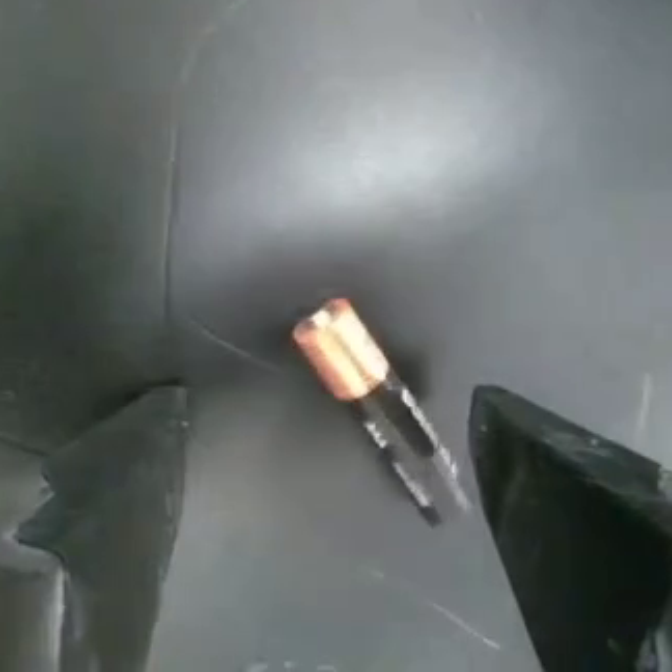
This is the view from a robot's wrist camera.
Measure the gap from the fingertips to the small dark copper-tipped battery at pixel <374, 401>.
0.4 inches

